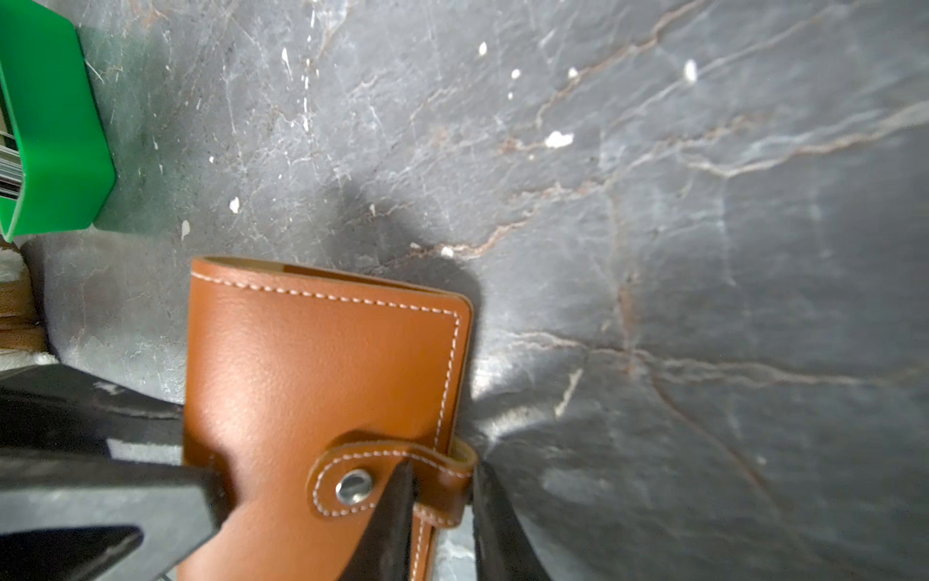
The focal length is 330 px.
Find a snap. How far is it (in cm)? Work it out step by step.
Location: (354, 487)
Endpoints: (340, 501), (369, 473)
Span in pixels = √((369 - 340)² + (501 - 473)²) = 40 px
Real span ≈ 1.0 cm
Depth = focal length × real span / span in pixels = 330 × 1.0 / 40 = 8.2 cm
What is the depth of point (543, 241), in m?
0.083
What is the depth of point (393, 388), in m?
0.087
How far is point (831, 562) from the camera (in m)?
0.063
